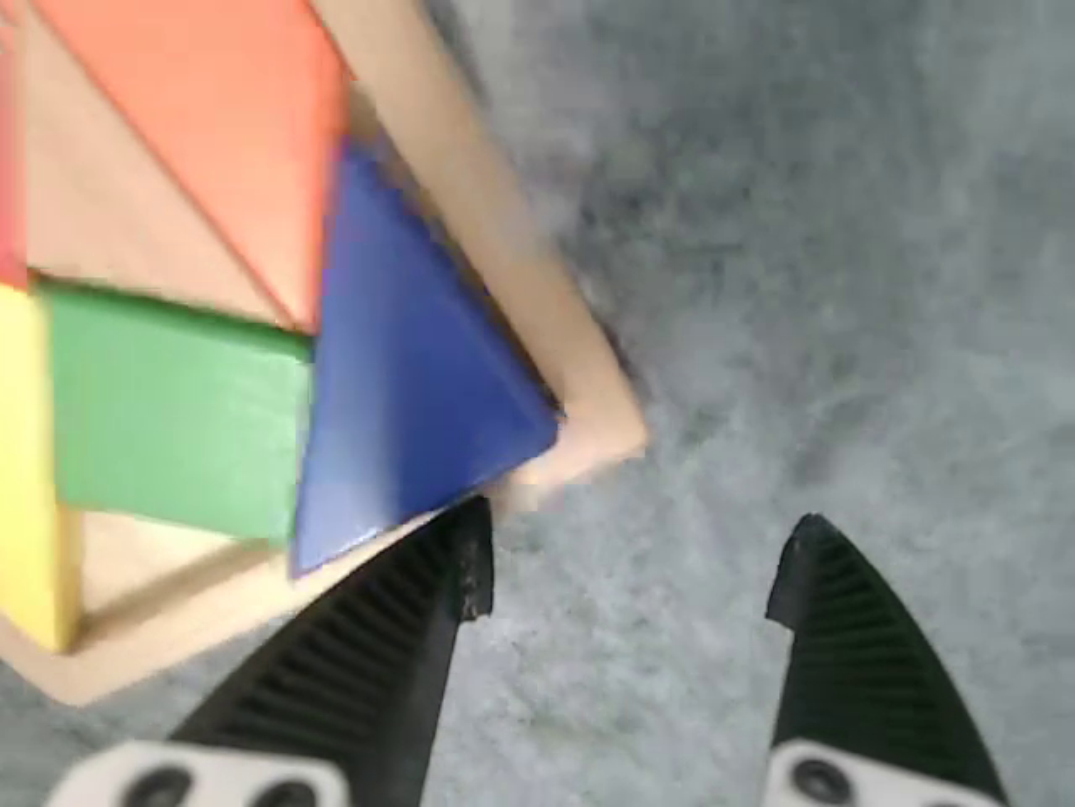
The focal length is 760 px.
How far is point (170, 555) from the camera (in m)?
0.138
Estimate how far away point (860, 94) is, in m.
0.101
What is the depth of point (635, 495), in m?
0.133
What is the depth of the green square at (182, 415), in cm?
10.6
